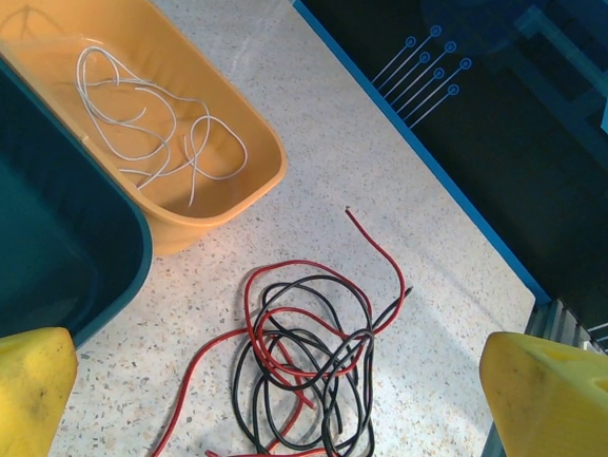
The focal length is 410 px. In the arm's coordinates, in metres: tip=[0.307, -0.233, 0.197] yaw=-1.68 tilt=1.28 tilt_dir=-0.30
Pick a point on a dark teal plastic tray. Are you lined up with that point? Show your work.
Dark teal plastic tray: at (42, 245)
Spot straight below the gripper: below the image
Gap right in the image ~ -0.064 m
Gap up in the image ~ 0.117 m
Image right, in the arm's axes = (cos(yaw), sin(yaw)) = (cos(-1.68), sin(-1.68)) = (-0.109, -0.994)
Image up, in the arm's axes = (-sin(yaw), cos(yaw)) = (0.994, -0.109)
Move = gap right * image right + gap up * image up = -0.064 * (-0.109, -0.994) + 0.117 * (0.994, -0.109) = (0.123, 0.051) m
Goal = tip + move = (0.307, -0.233) + (0.123, 0.051) = (0.430, -0.182) m
Distance to move = sqrt(0.123**2 + 0.051**2) = 0.133 m
Lined up (within 0.02 m)? 0.133 >= 0.02, so no
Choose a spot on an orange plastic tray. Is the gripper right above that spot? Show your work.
Orange plastic tray: at (40, 14)
Spot straight below the gripper: below the image
Gap right in the image ~ -0.140 m
Gap up in the image ~ 0.299 m
Image right, in the arm's axes = (cos(yaw), sin(yaw)) = (cos(-1.68), sin(-1.68)) = (-0.109, -0.994)
Image up, in the arm's axes = (-sin(yaw), cos(yaw)) = (0.994, -0.109)
Move = gap right * image right + gap up * image up = -0.140 * (-0.109, -0.994) + 0.299 * (0.994, -0.109) = (0.312, 0.107) m
Goal = tip + move = (0.307, -0.233) + (0.312, 0.107) = (0.619, -0.126) m
Distance to move = sqrt(0.312**2 + 0.107**2) = 0.330 m
Lined up (within 0.02 m)? 0.330 >= 0.02, so no
